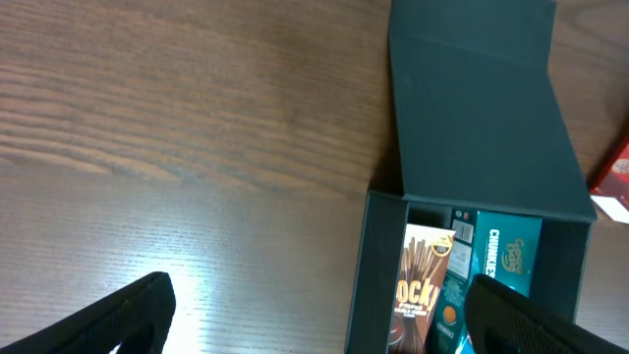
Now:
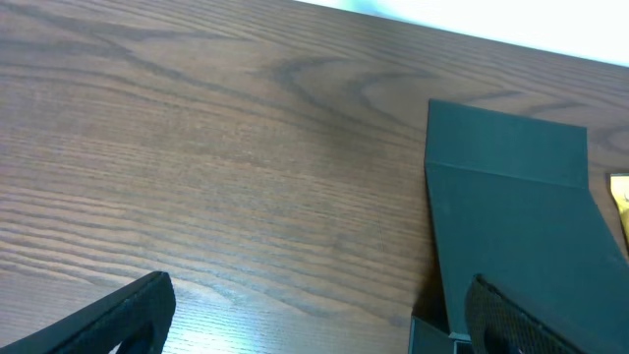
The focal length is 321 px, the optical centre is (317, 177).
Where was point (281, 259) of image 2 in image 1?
[233, 134]
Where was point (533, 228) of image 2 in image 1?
[491, 103]
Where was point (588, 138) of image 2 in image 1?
[556, 14]
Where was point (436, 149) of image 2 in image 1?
[402, 18]
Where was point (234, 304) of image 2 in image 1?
[183, 181]
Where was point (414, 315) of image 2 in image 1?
[369, 189]
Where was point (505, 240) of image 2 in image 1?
[464, 112]
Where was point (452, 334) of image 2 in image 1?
[406, 196]
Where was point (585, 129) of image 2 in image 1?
[554, 4]
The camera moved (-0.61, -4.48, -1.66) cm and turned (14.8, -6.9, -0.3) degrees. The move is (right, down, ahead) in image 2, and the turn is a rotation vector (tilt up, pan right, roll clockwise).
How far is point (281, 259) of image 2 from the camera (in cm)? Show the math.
In image 1: (233, 134)
Lens distortion: small
Without the rotation = (233, 134) rotated by (-14.8, 6.9, 0.3) degrees = (274, 217)
Shift in y = 217 - 259 = -42 px
Pixels from centre = 217 - 177 = 40 px
Depth = (focal length × move down - pixels from centre × move ahead) / shift = (321 × (-4.48) - 40 × (-1.66)) / (-42) = (-1438.08 - (-66.4)) / (-42) = -1371.68 / (-42) = 32.7 cm
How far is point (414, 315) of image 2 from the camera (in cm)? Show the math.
In image 1: (369, 189)
Lens distortion: small
Without the rotation = (369, 189) rotated by (-14.8, 6.9, 0.3) degrees = (413, 277)
Shift in y = 277 - 315 = -38 px
Pixels from centre = 277 - 177 = 100 px
Depth = (focal length × move down - pixels from centre × move ahead) / shift = (321 × (-4.48) - 100 × (-1.66)) / (-38) = (-1438.08 - (-166)) / (-38) = -1272.08 / (-38) = 33.5 cm
